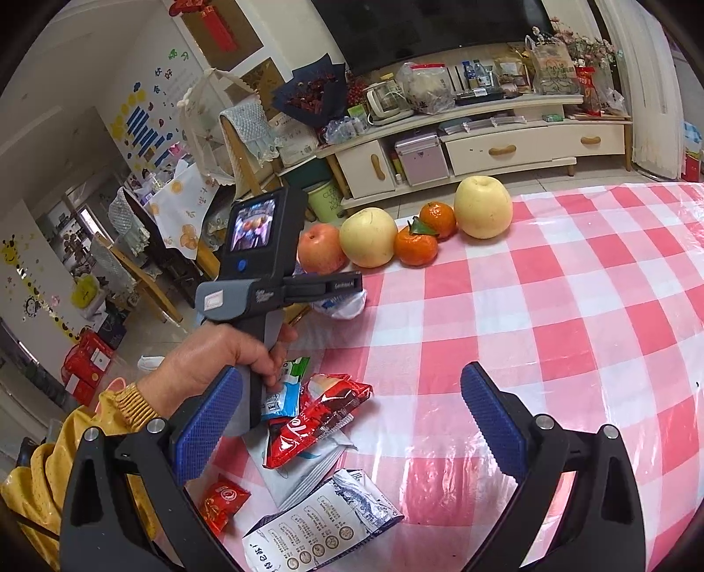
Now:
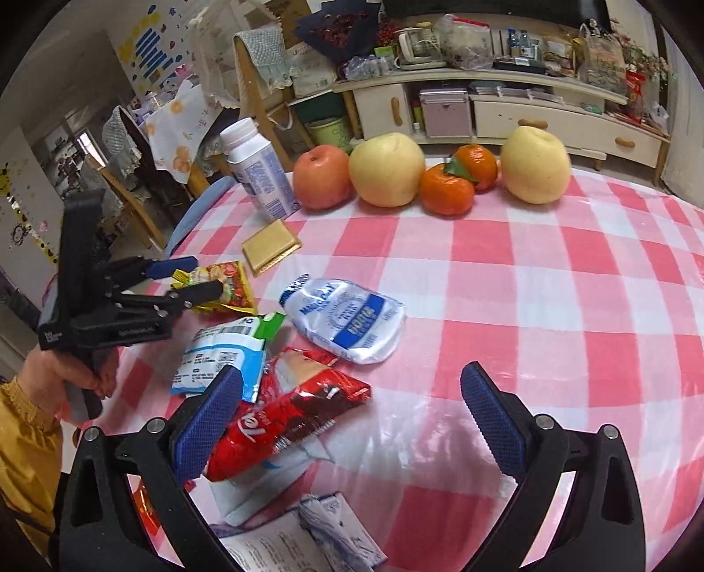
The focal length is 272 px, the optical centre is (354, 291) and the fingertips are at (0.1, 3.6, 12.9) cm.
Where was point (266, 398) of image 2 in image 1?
[304, 409]
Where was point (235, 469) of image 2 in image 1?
[286, 457]
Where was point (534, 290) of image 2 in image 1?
[489, 307]
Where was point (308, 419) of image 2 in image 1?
[334, 414]
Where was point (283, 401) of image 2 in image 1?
[316, 404]
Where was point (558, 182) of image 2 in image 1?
[501, 217]
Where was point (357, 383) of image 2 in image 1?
[363, 385]
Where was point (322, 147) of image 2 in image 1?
[317, 225]
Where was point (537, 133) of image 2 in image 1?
[478, 180]
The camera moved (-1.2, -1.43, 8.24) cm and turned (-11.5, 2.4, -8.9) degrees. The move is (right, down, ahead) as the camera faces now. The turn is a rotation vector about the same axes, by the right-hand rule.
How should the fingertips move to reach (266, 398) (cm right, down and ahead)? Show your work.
Same point in image 1: (304, 409)
Lens distortion: small
Corrected for the turn = (304, 409) rotated by (11.5, -2.4, 8.9) degrees = (283, 340)
Disparity in y = 340 - 398 = -58 px
Pixels from centre = 340 - 291 = 49 px
Depth = (focal length * move down - pixels from centre * move ahead) / disparity = (272 * (-1.43) - 49 * 8.24) / (-58) = (-388.96 - 403.76) / (-58) = -792.72 / (-58) = 13.7 cm
Right of the camera ≈ -4.9 cm
Down from the camera ≈ 6.0 cm
Offset = (right, down, depth) - fingertips = (-4.9, 6.0, 13.7) - (0.1, 3.6, 12.9) = (-5.0, 2.4, 0.8) cm
Between the fingers? no
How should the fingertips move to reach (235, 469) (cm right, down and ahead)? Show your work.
Same point in image 1: (286, 457)
Lens distortion: too large to triangulate
Depth ≈ 11.6 cm
Right of the camera ≈ -6.6 cm
Down from the camera ≈ 9.9 cm
Offset = (right, down, depth) - fingertips = (-6.6, 9.9, 11.6) - (0.1, 3.6, 12.9) = (-6.7, 6.3, -1.3) cm
Between the fingers? no
